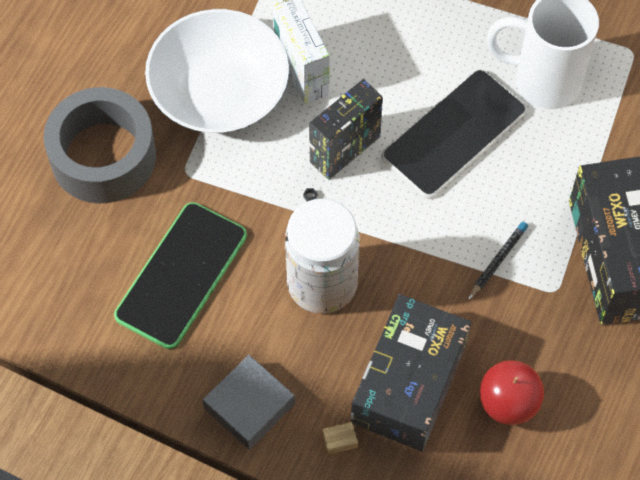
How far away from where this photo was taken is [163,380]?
156.9 centimetres

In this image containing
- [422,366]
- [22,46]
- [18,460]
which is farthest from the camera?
[18,460]

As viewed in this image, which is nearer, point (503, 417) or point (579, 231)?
point (503, 417)

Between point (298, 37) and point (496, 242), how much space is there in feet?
0.932

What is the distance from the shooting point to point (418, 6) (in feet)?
5.743

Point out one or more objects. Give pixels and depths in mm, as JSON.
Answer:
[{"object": "box", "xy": [302, 49], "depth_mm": 1635}, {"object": "bowl", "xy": [217, 70], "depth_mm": 1712}]

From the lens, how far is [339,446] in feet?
5.006

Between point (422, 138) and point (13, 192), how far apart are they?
41.7 centimetres

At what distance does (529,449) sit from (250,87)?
47.3 centimetres

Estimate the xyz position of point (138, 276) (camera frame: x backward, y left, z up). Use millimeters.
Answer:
(-1608, 178, -36)

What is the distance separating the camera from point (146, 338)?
5.204ft

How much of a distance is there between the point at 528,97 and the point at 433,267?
0.705 feet

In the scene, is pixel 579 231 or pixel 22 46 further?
pixel 22 46

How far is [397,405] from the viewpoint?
4.910 ft

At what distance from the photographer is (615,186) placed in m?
1.570

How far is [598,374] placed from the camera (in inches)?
61.88

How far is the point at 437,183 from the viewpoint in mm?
1650

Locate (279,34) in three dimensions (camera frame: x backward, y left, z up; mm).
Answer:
(-1685, 42, 211)
